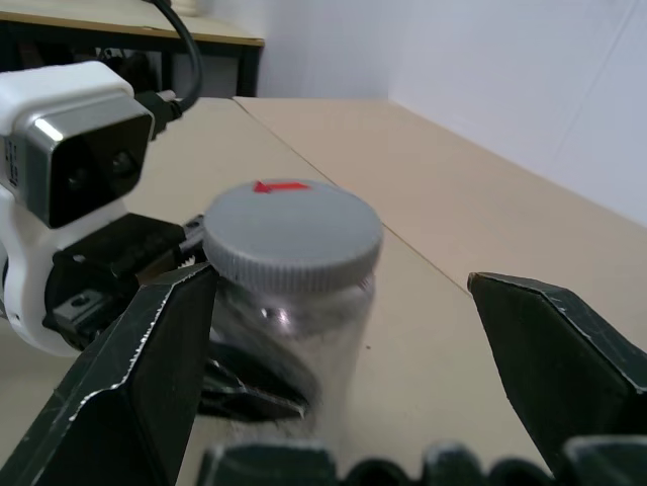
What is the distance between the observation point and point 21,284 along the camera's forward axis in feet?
0.454

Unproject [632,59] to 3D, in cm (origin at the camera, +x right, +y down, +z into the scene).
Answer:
(43.4, -25.5, 54.2)

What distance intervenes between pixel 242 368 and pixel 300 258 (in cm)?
4.2

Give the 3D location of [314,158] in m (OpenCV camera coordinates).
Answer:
(-0.004, -0.117, 0.549)

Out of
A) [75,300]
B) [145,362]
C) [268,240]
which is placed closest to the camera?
[145,362]

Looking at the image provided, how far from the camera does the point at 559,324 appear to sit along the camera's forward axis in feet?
0.225

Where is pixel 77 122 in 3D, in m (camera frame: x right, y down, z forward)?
(-0.072, -0.036, 0.117)

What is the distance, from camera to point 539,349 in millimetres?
74

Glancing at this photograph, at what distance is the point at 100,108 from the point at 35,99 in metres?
0.017

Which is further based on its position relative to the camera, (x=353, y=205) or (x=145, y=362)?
(x=353, y=205)

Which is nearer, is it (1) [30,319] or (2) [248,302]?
(2) [248,302]

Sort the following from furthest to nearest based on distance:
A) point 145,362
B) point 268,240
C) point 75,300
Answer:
point 75,300 > point 268,240 > point 145,362

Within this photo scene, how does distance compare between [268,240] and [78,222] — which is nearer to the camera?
[268,240]

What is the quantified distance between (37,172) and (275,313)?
0.083 m

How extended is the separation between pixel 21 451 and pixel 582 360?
84mm

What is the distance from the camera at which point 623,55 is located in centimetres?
54.9

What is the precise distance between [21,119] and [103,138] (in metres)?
0.021

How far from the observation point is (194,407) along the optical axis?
0.261 feet

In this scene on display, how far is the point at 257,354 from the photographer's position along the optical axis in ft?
0.358

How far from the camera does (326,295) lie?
0.096 m

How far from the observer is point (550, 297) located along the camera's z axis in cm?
7.3

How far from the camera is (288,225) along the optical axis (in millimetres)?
103

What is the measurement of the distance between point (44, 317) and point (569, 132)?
2.347ft
